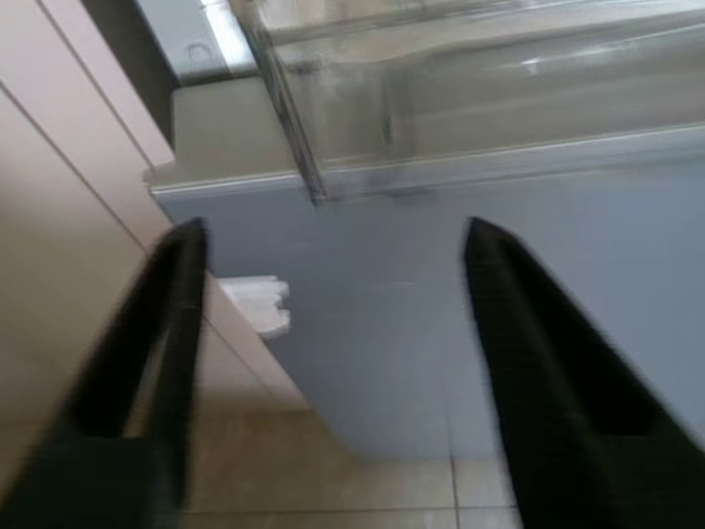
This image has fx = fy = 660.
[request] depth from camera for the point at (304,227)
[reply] Approx. 0.324 m.
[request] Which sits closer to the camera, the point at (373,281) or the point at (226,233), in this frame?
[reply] The point at (226,233).
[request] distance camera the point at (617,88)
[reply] Approx. 0.304 m.
